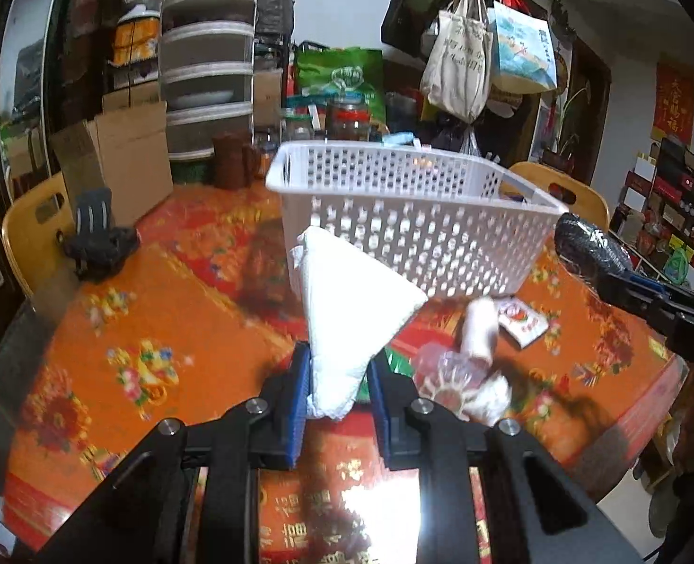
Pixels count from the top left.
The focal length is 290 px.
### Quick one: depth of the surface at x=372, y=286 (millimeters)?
approx. 134 millimeters

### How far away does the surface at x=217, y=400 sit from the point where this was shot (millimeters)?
approx. 191 millimeters

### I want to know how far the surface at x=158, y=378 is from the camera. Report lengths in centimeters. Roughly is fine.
approx. 19 centimeters

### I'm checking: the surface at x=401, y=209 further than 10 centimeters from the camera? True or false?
true

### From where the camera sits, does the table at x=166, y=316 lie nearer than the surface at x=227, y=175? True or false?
true

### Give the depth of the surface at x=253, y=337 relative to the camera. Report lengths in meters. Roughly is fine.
approx. 0.25 meters

